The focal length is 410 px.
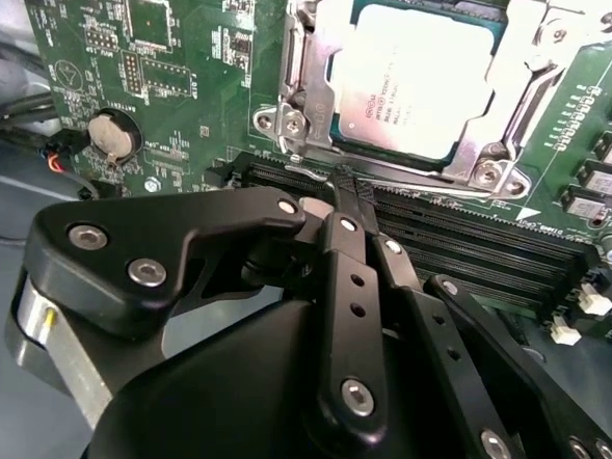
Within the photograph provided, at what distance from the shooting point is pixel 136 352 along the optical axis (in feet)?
0.23

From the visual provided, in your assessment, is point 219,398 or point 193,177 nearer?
point 219,398

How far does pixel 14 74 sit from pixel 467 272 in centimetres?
22.8

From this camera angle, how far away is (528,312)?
0.584 feet

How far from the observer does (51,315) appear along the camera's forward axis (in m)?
0.07

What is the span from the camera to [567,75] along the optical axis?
0.386 feet

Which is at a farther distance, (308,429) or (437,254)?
(437,254)

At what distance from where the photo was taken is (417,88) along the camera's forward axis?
0.409 ft

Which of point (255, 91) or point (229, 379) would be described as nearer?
point (229, 379)

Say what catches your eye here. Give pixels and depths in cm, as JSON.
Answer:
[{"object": "cpu", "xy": [415, 74], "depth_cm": 12.2}]

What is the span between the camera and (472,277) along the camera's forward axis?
17.4cm

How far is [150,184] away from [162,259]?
127 mm

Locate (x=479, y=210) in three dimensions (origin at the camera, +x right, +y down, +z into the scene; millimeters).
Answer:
(66, -7, 155)

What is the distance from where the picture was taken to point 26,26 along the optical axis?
17.5cm

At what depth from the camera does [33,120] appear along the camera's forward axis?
0.658 ft

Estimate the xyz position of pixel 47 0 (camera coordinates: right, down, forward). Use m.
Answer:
(-0.094, -0.083, 0.149)

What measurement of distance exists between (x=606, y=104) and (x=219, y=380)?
0.13m

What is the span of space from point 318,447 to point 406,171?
0.348ft
